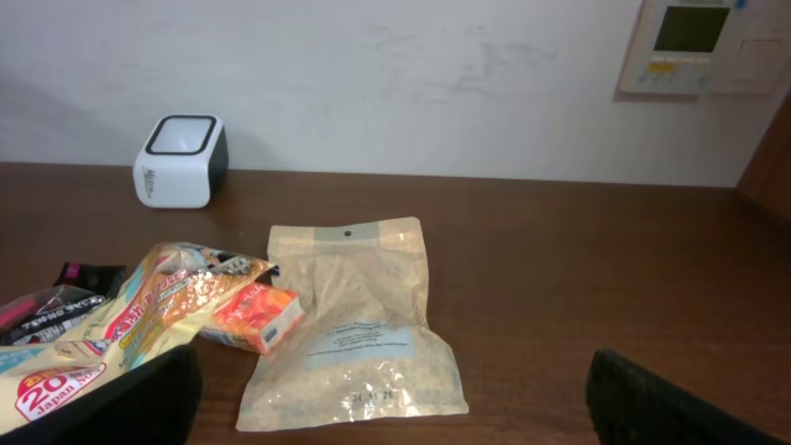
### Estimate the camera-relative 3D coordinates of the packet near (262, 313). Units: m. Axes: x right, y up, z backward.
-0.097, -0.069, -0.300

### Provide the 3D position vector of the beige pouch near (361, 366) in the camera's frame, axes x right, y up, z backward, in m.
-0.020, -0.096, -0.264

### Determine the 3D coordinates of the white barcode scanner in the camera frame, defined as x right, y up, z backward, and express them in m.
-0.257, 0.065, -0.484

